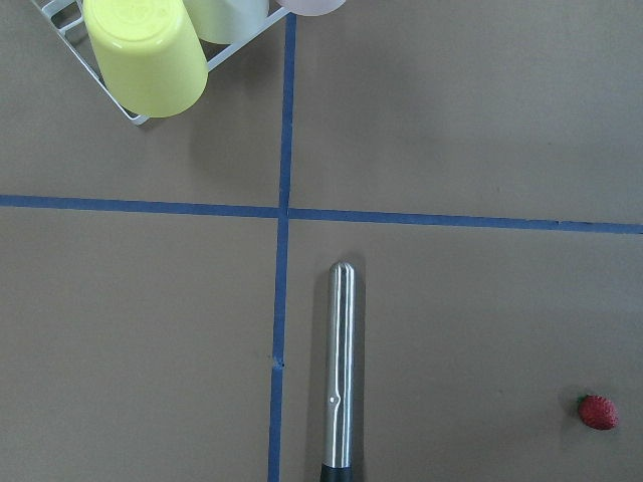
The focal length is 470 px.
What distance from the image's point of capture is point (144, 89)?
0.31m

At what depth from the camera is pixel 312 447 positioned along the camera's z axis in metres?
0.41

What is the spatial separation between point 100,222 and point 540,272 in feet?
1.33

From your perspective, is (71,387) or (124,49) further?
(71,387)

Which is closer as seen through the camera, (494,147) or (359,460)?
(359,460)

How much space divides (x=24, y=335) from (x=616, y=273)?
0.55 metres

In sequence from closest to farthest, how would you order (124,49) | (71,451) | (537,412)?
(124,49), (71,451), (537,412)

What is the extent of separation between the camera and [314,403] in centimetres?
41.5

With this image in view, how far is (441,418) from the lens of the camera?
1.392 feet

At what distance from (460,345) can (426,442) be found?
0.09 meters

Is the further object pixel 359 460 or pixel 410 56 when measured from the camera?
pixel 410 56

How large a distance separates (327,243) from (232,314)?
106 mm

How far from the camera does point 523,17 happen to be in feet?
1.53

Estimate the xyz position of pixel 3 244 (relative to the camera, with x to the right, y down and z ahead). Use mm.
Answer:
(-275, 1, 402)

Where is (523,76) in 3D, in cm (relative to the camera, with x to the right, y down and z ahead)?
(20.0, -16.5, 46.2)

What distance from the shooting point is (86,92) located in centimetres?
42.0

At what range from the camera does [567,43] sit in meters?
0.47

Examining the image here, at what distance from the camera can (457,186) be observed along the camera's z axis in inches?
17.54

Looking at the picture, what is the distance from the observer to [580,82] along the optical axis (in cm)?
46.7

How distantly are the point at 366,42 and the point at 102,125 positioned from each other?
256 mm

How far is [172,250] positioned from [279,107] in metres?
0.16

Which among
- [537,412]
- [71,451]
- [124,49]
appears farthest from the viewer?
[537,412]

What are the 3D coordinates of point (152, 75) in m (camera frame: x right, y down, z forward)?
(-0.109, -0.108, 0.300)
